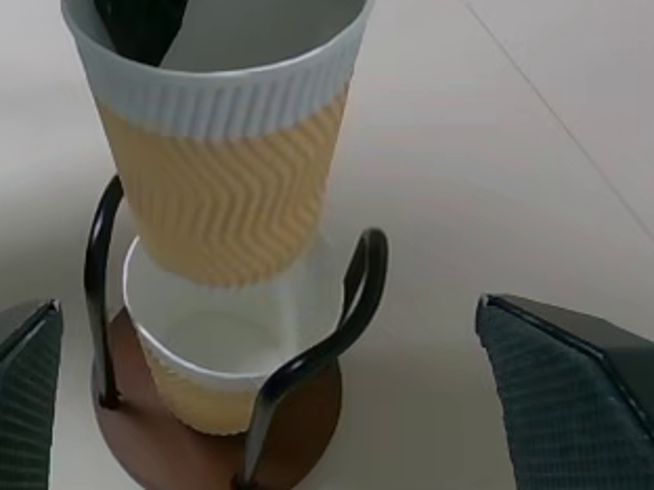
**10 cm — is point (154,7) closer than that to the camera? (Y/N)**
N.

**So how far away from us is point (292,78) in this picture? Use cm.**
17.9 cm.

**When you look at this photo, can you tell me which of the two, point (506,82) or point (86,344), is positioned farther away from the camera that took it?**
Point (506,82).

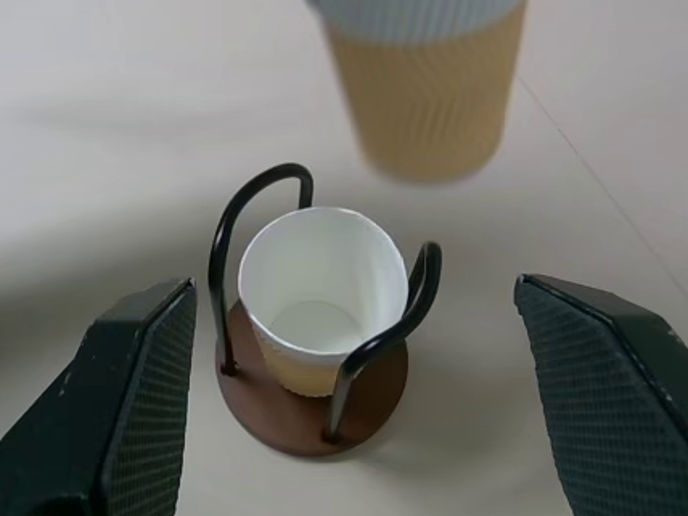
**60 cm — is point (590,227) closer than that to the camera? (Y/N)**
Y.

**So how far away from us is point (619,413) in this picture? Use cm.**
7.7 cm.

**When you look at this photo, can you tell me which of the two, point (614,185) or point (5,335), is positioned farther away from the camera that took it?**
Point (614,185).

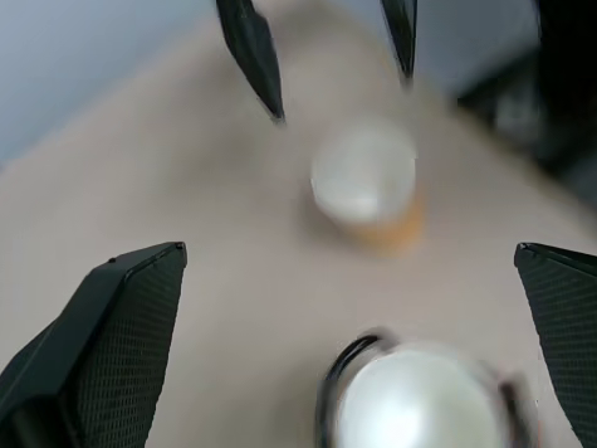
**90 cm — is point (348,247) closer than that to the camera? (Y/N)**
Y.

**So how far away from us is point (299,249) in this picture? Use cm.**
40.3 cm.

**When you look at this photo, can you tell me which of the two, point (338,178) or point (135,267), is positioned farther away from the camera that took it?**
Point (338,178).

